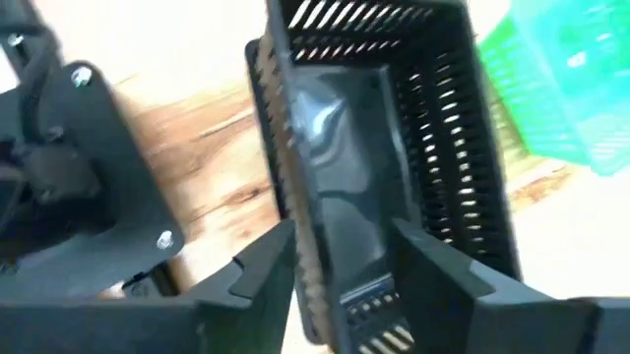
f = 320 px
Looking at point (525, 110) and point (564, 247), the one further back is point (564, 247).
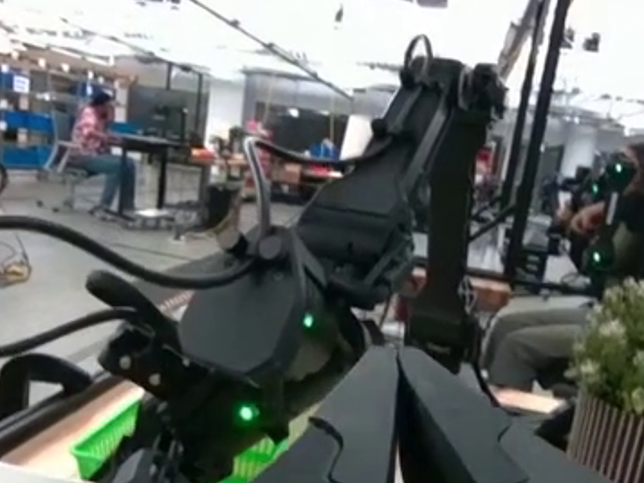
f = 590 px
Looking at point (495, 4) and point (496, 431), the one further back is point (495, 4).
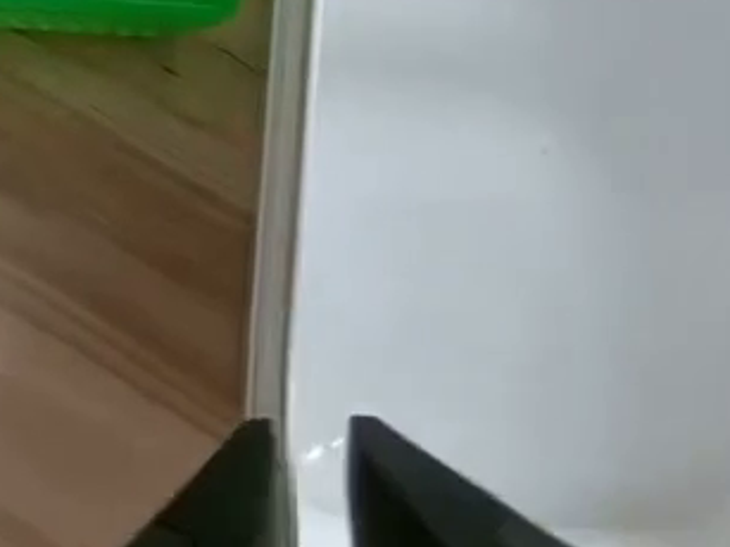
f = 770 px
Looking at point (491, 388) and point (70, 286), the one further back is point (491, 388).
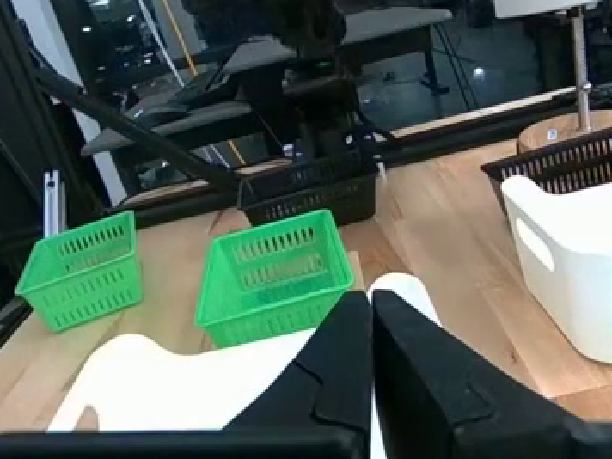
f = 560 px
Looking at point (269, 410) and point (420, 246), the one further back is point (420, 246).
